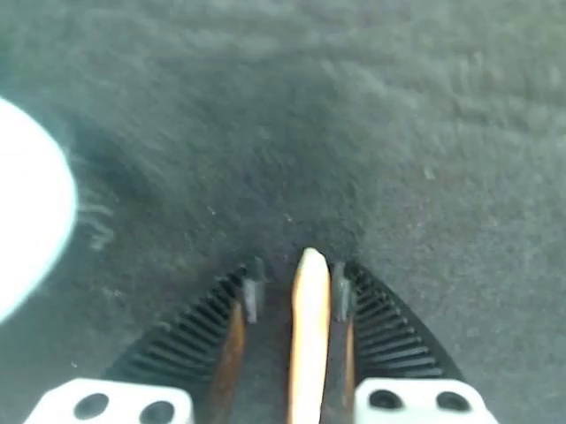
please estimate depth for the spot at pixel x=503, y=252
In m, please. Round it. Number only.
0.13
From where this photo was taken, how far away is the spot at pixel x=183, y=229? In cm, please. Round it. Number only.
13
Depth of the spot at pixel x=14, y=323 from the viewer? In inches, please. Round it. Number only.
6
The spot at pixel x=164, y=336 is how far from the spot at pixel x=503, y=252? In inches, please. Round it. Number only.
4
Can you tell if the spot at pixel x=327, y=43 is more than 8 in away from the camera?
no
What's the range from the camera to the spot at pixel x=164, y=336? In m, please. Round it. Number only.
0.10
